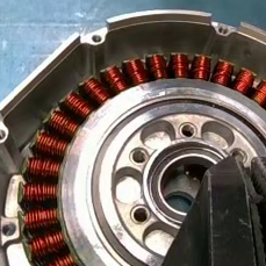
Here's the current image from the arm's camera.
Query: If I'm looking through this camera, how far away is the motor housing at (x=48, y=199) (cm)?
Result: 11.1 cm
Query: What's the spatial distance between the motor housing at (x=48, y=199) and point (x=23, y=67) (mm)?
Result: 61 mm
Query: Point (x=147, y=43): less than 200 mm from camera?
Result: Yep
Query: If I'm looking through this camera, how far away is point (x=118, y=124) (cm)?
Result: 11.8 cm
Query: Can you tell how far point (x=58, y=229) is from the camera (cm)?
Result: 10.8 cm
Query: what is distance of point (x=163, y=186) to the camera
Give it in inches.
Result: 4.6 in
